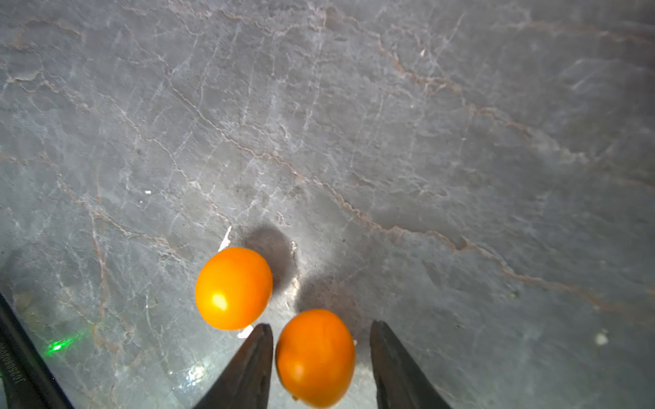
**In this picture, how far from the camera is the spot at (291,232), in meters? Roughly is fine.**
0.12 meters.

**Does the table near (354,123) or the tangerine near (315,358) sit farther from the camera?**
The table.

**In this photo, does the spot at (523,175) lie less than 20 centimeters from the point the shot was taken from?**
Yes.

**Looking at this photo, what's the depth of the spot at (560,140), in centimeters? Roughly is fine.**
9 centimeters.

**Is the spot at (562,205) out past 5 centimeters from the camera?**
Yes.

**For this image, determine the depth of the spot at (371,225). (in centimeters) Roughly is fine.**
11 centimeters.

